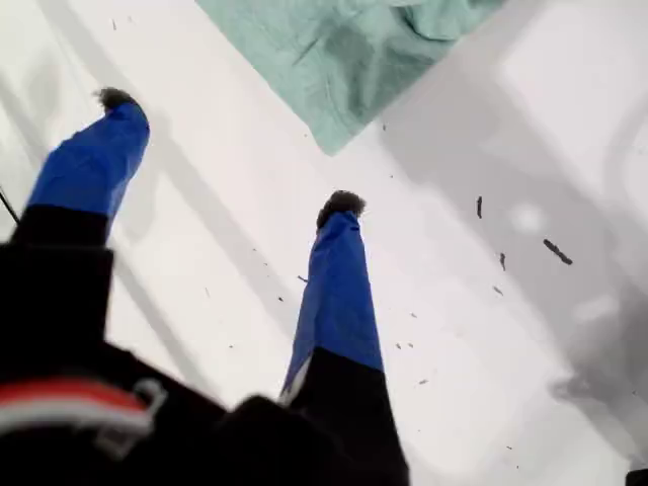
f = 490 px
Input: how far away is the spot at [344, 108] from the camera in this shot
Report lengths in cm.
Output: 27.3 cm
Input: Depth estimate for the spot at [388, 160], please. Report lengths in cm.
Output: 27.0 cm
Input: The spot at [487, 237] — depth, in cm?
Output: 25.3 cm
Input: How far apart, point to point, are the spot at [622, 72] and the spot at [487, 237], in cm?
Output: 9.2 cm
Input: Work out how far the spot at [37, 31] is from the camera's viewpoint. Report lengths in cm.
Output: 42.4 cm
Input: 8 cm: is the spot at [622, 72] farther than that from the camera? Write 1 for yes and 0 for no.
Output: 1
